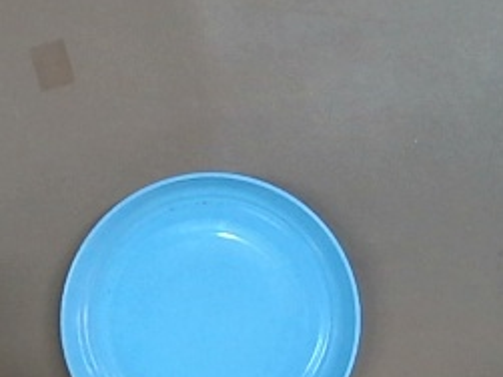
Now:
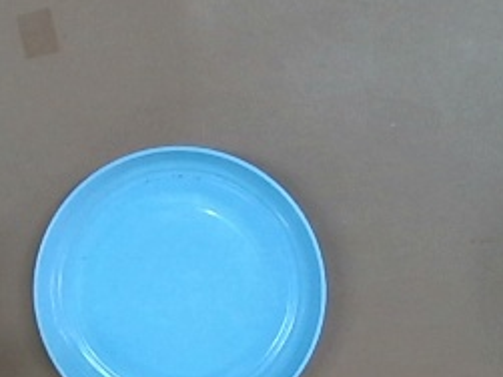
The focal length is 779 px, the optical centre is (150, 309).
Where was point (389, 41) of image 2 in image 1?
[408, 57]
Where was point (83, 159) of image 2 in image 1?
[104, 190]
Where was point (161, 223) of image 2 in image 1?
[187, 252]
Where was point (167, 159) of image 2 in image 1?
[191, 186]
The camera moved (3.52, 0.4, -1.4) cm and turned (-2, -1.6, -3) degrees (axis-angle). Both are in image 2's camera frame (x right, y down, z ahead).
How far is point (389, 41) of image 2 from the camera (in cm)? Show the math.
Same point in image 1: (408, 57)
Lens distortion: small
With the camera's turn undone = (408, 57) rotated by (2, 1.6, 3) degrees = (449, 39)
Parallax in x = 449 - 389 = 60 px
Pixels from centre = 449 - 150 = 299 px
Depth = (focal length · move right - pixels from centre · move ahead) / parallax = (779 · 3.52 - 299 · (-1.4)) / 60 = (2742.08 - (-418.6)) / 60 = 3160.68 / 60 = 52.7 cm
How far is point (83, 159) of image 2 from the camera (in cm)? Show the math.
Same point in image 1: (104, 190)
Lens distortion: small
With the camera's turn undone = (104, 190) rotated by (2, 1.6, 3) degrees = (133, 160)
Parallax in x = 133 - 83 = 50 px
Pixels from centre = 133 - 150 = -17 px
Depth = (focal length · move right - pixels from centre · move ahead) / parallax = (779 · 3.52 - (-17) · (-1.4)) / 50 = (2742.08 - 23.8) / 50 = 2718.28 / 50 = 54.4 cm
